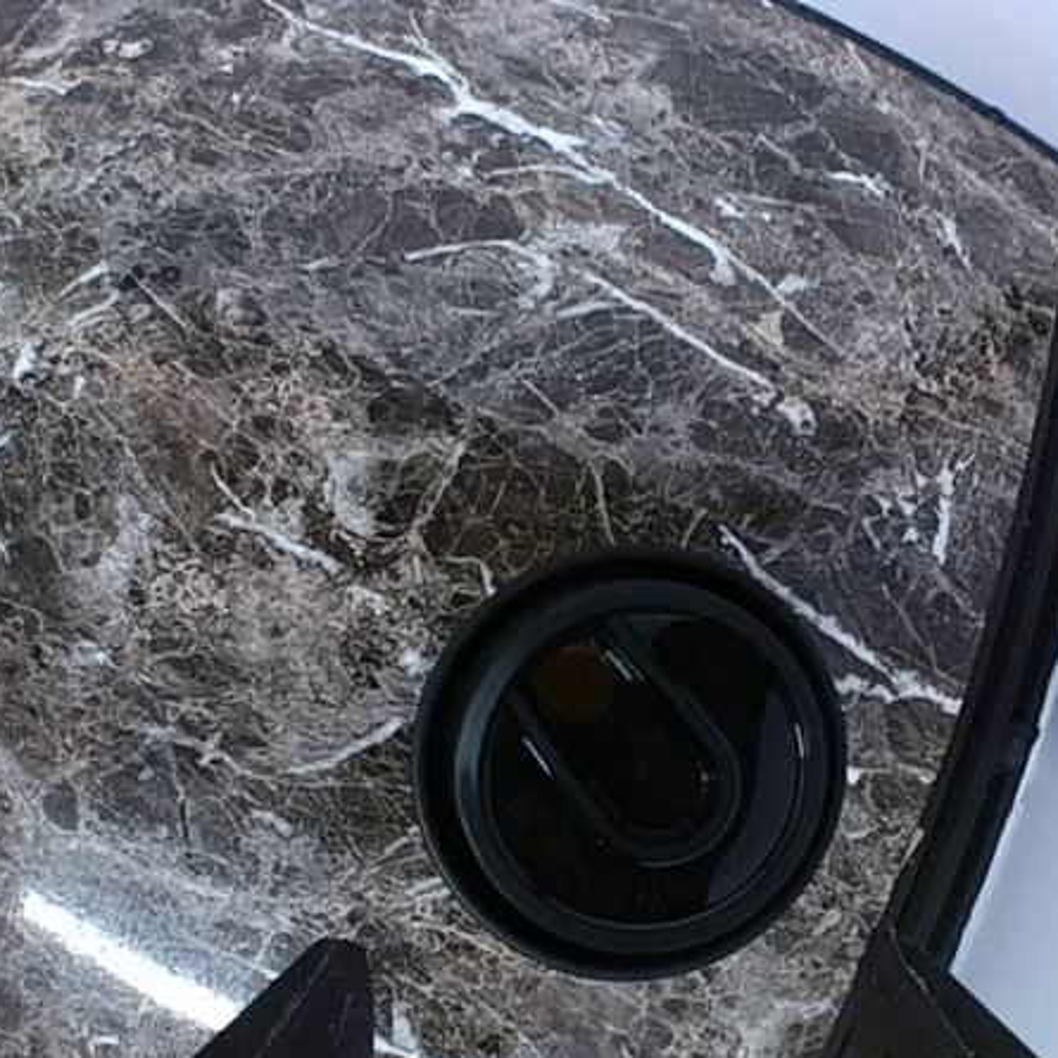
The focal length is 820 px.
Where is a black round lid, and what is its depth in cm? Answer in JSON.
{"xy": [628, 738], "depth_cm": 14.8}
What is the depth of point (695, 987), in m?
0.260
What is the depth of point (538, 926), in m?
0.147
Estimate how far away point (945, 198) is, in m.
0.332
